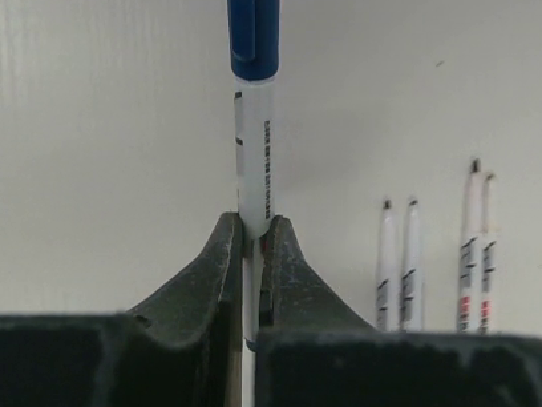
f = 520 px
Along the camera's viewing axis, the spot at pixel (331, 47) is 24.0 cm out.
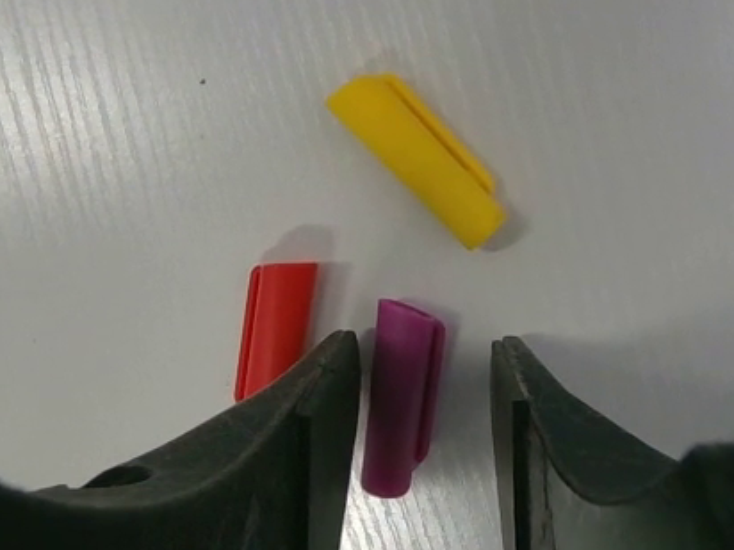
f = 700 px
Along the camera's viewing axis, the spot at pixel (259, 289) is 14.8 cm out.
